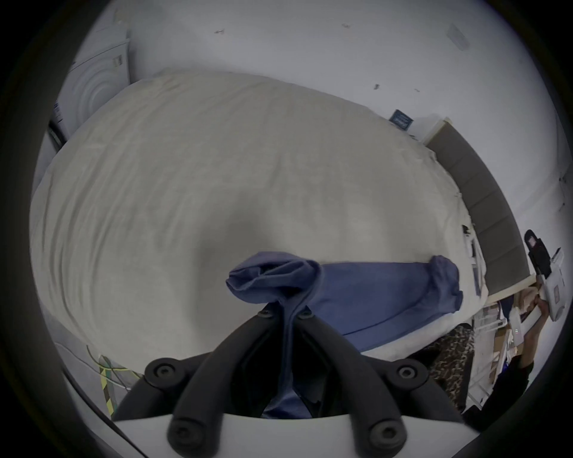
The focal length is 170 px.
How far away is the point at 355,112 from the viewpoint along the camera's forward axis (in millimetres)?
694

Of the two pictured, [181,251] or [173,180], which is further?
[173,180]

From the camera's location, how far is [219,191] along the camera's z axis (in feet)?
0.90

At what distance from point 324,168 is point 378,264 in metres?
0.24

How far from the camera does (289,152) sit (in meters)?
0.36

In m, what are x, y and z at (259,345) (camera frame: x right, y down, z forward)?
(-0.013, 0.053, 0.065)

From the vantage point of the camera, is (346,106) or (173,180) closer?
(173,180)

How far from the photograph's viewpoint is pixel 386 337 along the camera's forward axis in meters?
0.23

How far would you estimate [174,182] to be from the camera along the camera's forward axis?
258 millimetres

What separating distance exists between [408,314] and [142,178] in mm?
593

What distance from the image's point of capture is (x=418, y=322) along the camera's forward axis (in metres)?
0.25

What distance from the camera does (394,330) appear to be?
0.23m

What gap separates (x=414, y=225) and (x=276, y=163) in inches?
16.28

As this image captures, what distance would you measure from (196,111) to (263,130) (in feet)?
0.74

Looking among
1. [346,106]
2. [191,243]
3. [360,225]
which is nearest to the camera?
[191,243]

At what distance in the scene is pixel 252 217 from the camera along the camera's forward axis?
27.2 cm

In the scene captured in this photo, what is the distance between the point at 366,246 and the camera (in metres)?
0.31

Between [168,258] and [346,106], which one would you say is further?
[346,106]

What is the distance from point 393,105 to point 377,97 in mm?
135

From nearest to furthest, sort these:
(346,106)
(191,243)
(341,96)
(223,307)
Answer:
(223,307) → (191,243) → (346,106) → (341,96)

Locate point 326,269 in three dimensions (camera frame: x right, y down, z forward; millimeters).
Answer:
(64, 64, 265)

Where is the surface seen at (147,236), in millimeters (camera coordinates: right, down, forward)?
(-220, 12, 208)

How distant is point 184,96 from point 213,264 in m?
0.61
